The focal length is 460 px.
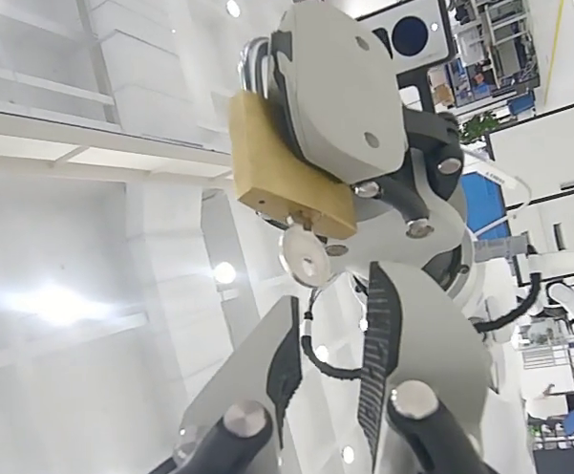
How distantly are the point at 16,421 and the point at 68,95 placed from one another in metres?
2.384

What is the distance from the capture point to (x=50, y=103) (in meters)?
3.482

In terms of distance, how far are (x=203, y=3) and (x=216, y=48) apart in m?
0.462

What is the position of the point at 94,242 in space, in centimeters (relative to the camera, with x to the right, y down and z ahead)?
(-138.4, 2.8, 337.8)

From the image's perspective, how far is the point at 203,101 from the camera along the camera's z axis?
15.504 feet

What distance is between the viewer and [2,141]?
267.3 centimetres

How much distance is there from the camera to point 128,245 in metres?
3.630

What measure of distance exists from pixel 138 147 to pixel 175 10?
6.494 ft

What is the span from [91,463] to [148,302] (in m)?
1.233

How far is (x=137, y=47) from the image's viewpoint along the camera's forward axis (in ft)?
13.452

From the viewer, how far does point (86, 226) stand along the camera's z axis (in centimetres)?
336.2

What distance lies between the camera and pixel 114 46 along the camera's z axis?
3.910 m

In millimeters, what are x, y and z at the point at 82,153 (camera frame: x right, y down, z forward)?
(-1330, -557, 3120)

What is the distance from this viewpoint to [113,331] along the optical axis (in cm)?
329.2

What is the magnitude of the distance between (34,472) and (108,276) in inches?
55.10

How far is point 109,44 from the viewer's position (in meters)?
3.929

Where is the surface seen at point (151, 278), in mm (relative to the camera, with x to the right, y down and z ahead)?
(-1026, 310, 3563)
